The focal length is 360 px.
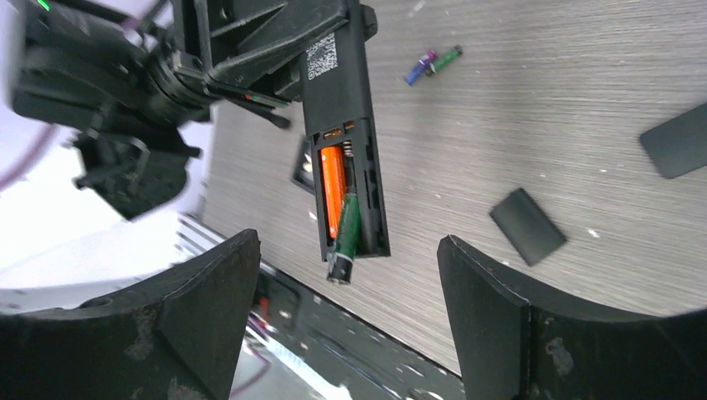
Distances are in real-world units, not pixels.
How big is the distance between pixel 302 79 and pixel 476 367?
0.146 meters

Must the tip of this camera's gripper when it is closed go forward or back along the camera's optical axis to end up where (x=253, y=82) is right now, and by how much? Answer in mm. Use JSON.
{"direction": "forward", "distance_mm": 49}

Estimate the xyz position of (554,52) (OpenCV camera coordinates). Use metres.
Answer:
(0.175, -0.132, 0.315)

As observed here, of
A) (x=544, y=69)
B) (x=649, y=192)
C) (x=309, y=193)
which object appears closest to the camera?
(x=649, y=192)

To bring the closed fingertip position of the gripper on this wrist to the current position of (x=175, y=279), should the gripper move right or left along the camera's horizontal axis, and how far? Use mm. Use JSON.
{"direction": "left", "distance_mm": 43}

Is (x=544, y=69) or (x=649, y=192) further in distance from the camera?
(x=544, y=69)

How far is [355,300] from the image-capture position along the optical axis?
1.512ft

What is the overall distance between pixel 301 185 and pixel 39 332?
462 millimetres

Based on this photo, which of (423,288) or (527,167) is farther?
(423,288)

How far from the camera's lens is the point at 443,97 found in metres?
0.383

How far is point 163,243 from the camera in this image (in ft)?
2.573

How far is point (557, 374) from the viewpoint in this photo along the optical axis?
6.3 centimetres

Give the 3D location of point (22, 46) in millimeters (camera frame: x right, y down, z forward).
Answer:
(-186, -86, 200)

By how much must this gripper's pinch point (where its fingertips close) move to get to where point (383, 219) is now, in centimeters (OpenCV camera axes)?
(1.5, -0.9, 0.8)

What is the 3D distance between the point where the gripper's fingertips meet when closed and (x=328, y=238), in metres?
0.021

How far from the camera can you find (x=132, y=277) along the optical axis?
0.749 metres

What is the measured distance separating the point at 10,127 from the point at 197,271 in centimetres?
66.7

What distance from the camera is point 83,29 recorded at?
221 mm

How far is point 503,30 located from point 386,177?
0.633 ft

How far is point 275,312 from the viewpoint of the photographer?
0.557 meters

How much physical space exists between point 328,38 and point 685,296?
0.993ft

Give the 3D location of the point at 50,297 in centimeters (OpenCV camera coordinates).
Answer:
(-31.2, 9.8, 36.4)

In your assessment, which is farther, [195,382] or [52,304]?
[52,304]

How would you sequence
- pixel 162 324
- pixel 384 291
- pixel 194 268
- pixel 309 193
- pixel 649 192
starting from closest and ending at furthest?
pixel 162 324
pixel 194 268
pixel 649 192
pixel 384 291
pixel 309 193

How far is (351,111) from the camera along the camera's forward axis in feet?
0.524

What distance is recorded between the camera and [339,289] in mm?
479

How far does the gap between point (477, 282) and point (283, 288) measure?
1.568ft
